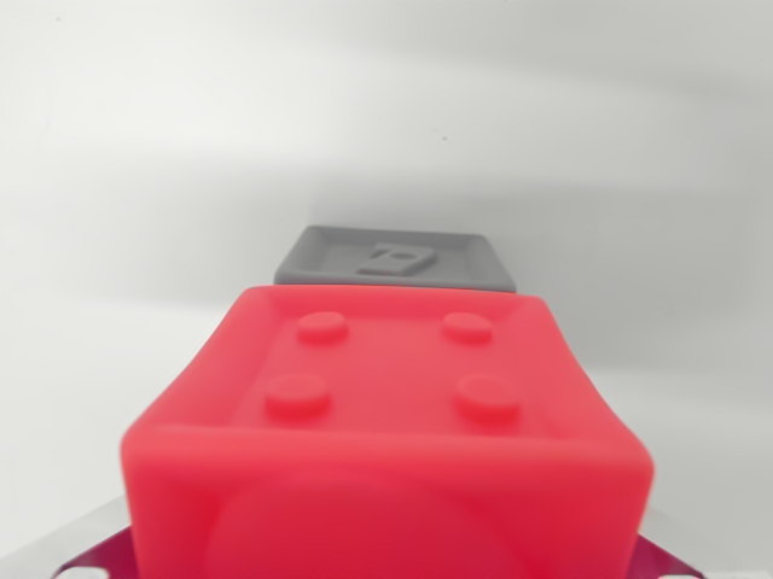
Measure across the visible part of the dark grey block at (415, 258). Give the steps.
Physical size ≈ 5.6 cm
Edges: (287, 254), (498, 261)
Apparent size = √((498 - 287)² + (261 - 254)²) = 211 px
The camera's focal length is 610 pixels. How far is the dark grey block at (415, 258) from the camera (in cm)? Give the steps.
Distance from the camera = focal length × physical size / apparent size = 610 × 5.6 / 211 = 16.2 cm
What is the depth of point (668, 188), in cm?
18.0
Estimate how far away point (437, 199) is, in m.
0.182
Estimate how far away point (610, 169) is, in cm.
17.8
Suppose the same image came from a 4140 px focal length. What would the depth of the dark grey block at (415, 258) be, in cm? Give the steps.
Distance from the camera = focal length × physical size / apparent size = 4140 × 5.6 / 211 = 109.9 cm
